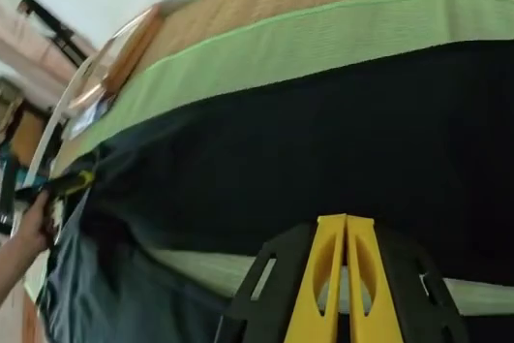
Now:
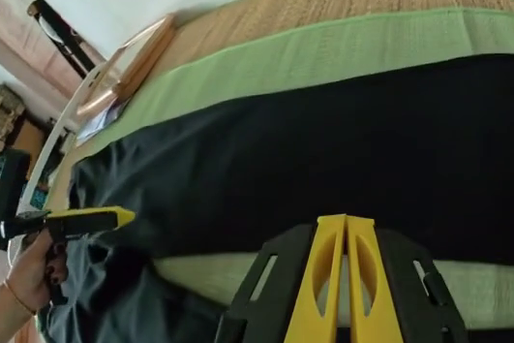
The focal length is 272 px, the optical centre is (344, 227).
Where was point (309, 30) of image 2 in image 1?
[285, 19]
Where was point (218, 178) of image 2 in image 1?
[194, 180]
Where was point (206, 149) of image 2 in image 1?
[184, 150]
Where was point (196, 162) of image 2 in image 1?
[175, 162]
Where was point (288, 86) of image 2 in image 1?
[261, 82]
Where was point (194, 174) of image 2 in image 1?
[173, 175]
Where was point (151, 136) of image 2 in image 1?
[137, 134]
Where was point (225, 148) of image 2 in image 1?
[201, 149]
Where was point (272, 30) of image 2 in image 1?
[250, 20]
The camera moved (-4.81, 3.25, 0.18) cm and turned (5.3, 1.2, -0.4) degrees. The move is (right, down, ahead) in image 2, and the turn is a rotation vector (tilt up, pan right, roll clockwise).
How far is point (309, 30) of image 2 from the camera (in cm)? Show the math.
In image 1: (285, 19)
Lens distortion: too large to triangulate
Estimated depth ≈ 45.2 cm
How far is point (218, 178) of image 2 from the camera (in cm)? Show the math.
In image 1: (194, 180)
Lens distortion: too large to triangulate
Estimated depth ≈ 37.3 cm
